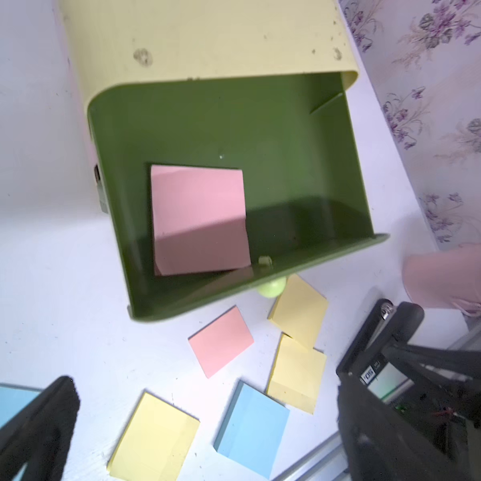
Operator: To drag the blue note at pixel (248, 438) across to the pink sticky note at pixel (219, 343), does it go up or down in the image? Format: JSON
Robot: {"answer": "up"}
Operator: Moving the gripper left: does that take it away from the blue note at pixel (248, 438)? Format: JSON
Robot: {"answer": true}
